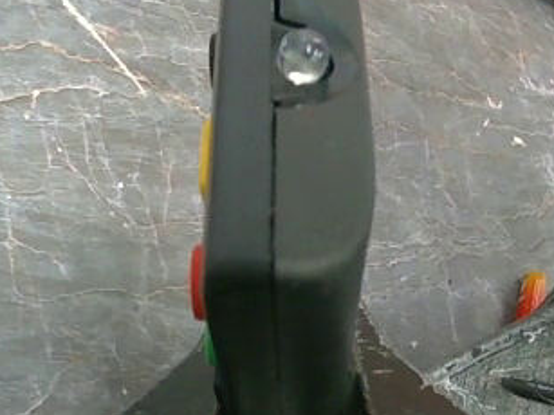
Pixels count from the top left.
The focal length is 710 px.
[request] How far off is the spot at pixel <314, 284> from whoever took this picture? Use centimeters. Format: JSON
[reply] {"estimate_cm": 5.3}
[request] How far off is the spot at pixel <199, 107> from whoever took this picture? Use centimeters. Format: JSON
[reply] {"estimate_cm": 27.1}
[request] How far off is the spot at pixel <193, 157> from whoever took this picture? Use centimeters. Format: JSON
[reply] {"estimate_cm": 25.9}
